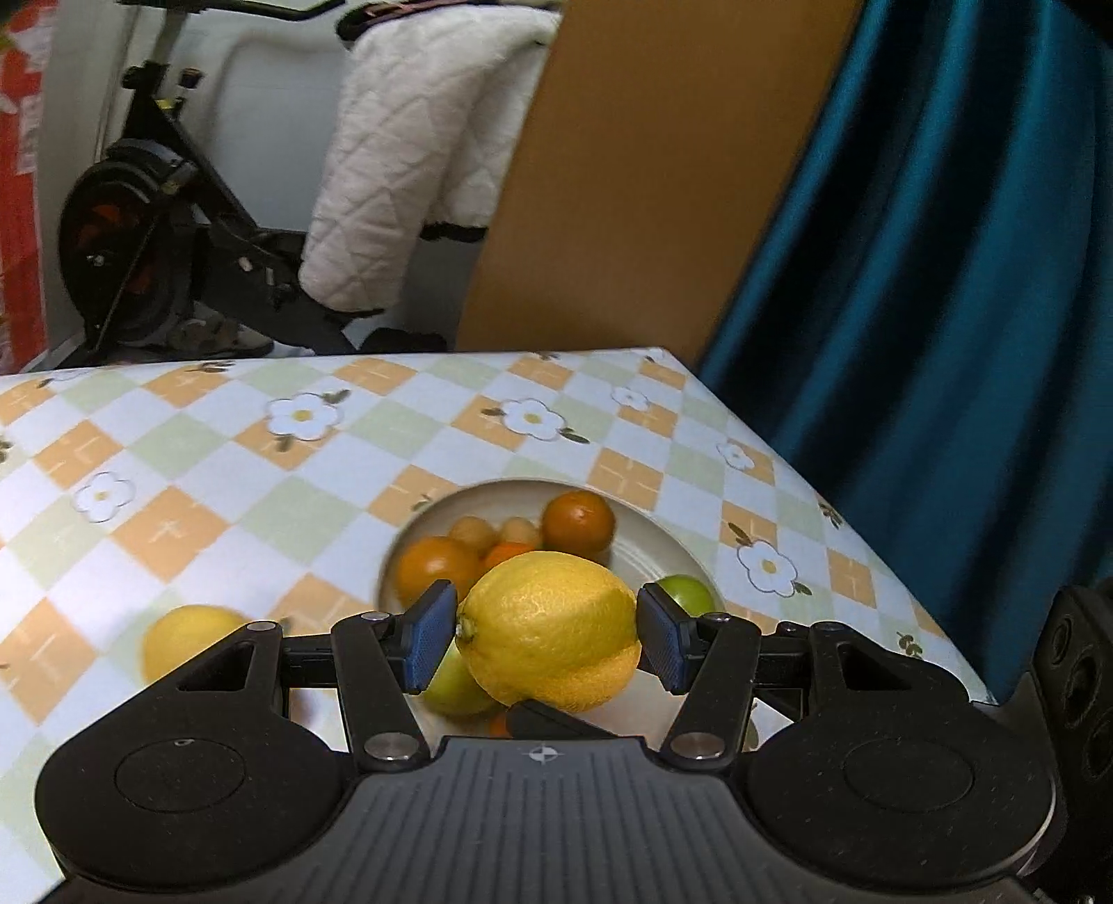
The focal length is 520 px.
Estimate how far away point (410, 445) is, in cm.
35.9
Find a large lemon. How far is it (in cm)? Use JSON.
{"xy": [547, 629], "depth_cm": 14.4}
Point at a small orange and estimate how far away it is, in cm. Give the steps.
Location: (430, 560)
Edges: (394, 574), (480, 564)
Apparent span = sqrt((480 - 394)**2 + (574 - 564)**2) = 87 px
Physical span ~ 4.1 cm
Depth = focal length * physical span / apparent span = 520 * 4.1 / 87 = 24.5 cm
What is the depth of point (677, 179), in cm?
51.8
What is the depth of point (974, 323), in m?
0.407
